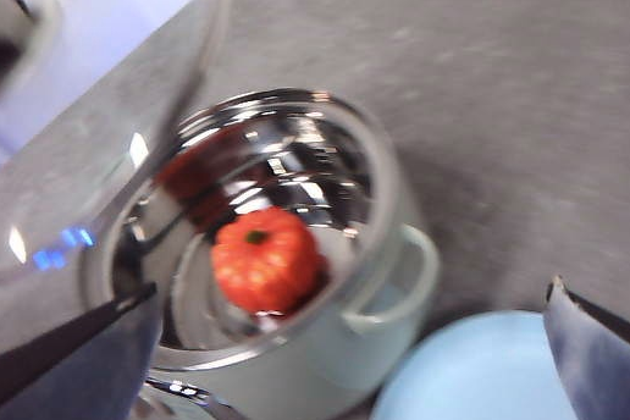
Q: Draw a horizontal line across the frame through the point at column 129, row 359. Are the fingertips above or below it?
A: above
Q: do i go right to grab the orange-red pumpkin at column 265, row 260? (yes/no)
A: no
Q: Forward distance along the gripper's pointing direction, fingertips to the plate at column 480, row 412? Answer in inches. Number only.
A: 7
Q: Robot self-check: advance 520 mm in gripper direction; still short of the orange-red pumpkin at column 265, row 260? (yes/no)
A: no
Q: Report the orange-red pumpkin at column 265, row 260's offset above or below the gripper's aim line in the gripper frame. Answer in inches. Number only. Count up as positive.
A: -4
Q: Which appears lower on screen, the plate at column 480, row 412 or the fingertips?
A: the plate at column 480, row 412
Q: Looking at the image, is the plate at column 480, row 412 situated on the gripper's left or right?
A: right
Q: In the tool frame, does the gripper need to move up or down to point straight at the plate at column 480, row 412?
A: down
